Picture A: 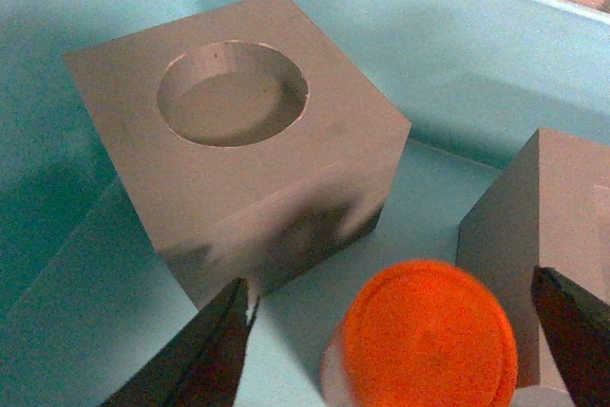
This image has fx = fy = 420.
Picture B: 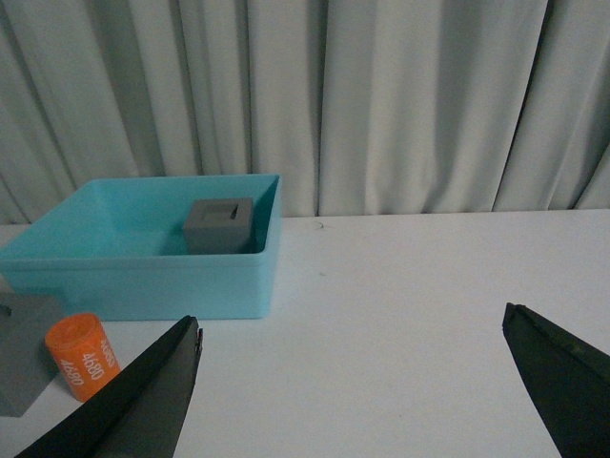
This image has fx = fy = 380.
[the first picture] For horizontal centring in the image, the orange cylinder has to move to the left.
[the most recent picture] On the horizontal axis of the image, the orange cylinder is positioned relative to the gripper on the left.
